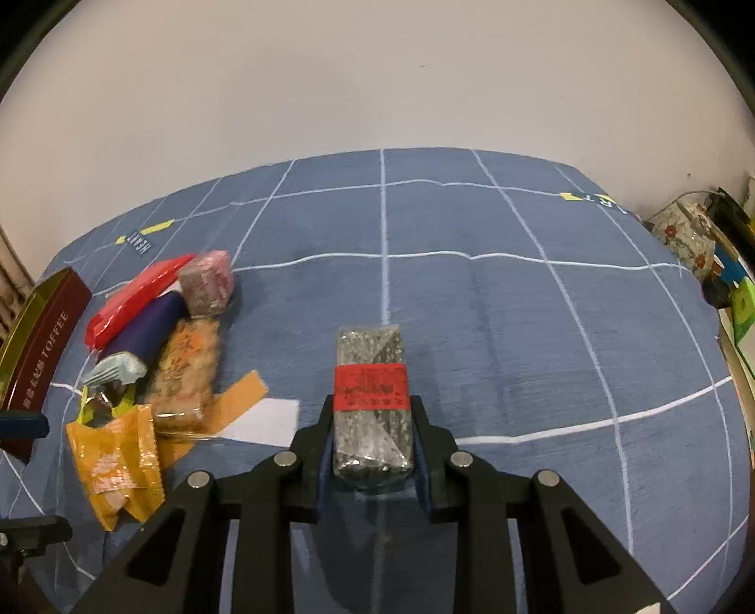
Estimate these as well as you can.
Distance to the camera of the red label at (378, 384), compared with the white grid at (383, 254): closer.
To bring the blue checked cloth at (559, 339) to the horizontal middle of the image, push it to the left.
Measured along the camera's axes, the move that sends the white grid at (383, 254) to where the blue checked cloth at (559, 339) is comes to 0.10 meters to the right, 0.06 meters down and 0.06 meters back.
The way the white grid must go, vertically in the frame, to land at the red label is down.
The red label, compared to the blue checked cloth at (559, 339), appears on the left side in the image.
